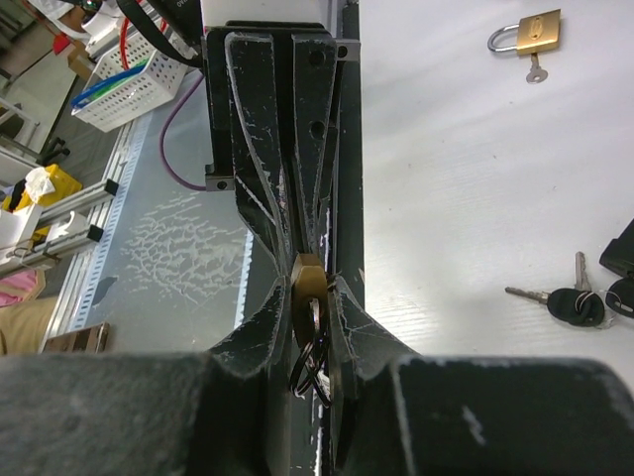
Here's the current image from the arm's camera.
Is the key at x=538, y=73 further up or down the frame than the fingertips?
up
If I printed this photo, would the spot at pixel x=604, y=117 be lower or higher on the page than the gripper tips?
higher
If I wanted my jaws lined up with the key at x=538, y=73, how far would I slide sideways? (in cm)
right: 23.9 cm
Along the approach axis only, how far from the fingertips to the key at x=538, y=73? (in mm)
312 mm
